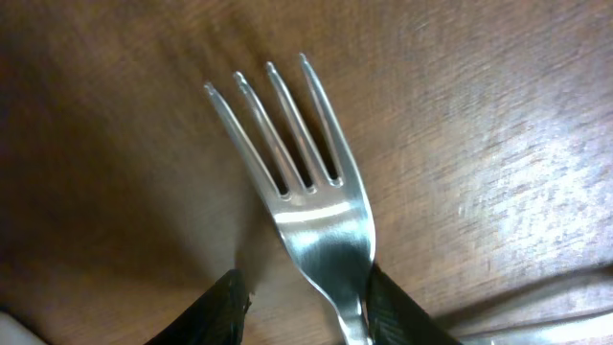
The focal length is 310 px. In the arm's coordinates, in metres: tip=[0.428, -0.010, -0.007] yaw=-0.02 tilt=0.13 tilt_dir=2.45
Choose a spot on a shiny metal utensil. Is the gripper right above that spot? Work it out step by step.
Shiny metal utensil: at (322, 215)
Going straight down, the gripper lands at: (303, 282)
Offset right in the picture ≈ 0.005 m
Offset up in the picture ≈ 0.025 m
Picture right, in the arm's axes = (cos(yaw), sin(yaw)) = (cos(-0.02), sin(-0.02)) = (1.000, -0.020)
Picture up, in the arm's axes = (-sin(yaw), cos(yaw)) = (0.020, 1.000)
Move = offset right × picture right + offset up × picture up = 0.005 × (1.000, -0.020) + 0.025 × (0.020, 1.000) = (0.005, 0.025) m
Goal = tip + move = (0.428, -0.010) + (0.005, 0.025) = (0.433, 0.015) m
Length of the move = √(0.005² + 0.025²) = 0.025 m
Lined up (within 0.02 m)? 0.025 ≥ 0.02, so no
